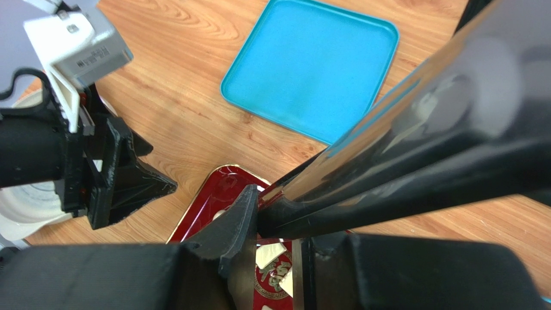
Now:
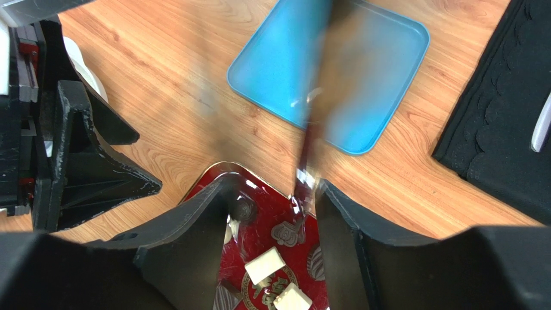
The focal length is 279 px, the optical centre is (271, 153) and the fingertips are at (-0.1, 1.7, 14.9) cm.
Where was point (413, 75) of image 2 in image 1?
[387, 69]
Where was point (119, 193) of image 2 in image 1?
[147, 194]
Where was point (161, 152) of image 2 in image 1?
[170, 162]
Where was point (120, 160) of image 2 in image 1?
[148, 169]
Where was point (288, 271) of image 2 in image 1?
[289, 255]
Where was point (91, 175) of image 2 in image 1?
[126, 182]
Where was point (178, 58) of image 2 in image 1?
[177, 79]
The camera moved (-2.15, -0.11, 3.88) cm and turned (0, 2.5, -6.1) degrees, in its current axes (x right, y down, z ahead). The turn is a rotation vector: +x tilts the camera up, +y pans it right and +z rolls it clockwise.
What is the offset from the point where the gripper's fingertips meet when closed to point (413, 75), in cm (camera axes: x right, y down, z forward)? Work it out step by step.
Same point in image 1: (387, 69)
Lens distortion: small
Corrected for the turn = (387, 69) rotated by (0, -2.5, 6.1) degrees = (381, 82)
Disparity in x = 381 − 413 = -32 px
Pixels from centre = 381 − 271 = 110 px
Depth = (focal length × move right − pixels from centre × move ahead) ÷ disparity = (279 × (-2.15) − 110 × 3.88) ÷ (-32) = (-599.85 − 426.8) ÷ (-32) = -1026.65 ÷ (-32) = 32.1 cm
Right of the camera ≈ 16.5 cm
Down from the camera ≈ -9.1 cm
From the fingertips = (right, down, depth) − fingertips = (16.5, -9.1, 32.1) − (-0.1, 1.7, 14.9) = (16.6, -10.8, 17.2) cm
Between the fingers? no
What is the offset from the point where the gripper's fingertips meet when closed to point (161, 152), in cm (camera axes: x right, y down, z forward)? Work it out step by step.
Same point in image 1: (170, 162)
Lens distortion: small
Corrected for the turn = (170, 162) rotated by (0, -2.5, 6.1) degrees = (156, 151)
Disparity in x = 156 − 161 = -5 px, too small to triangulate
Estimated depth ≈ 31.3 cm
Right of the camera = (x − centre x) × depth ÷ focal length = (161 − 271) × 31.3 ÷ 279 = -12.3 cm
Down from the camera = (y − centre y) × depth ÷ focal length = (152 − 153) × 31.3 ÷ 279 = -0.1 cm
From the fingertips = (right, down, depth) − fingertips = (-12.3, -0.1, 31.3) − (-0.1, 1.7, 14.9) = (-12.2, -1.8, 16.4) cm
Between the fingers? no
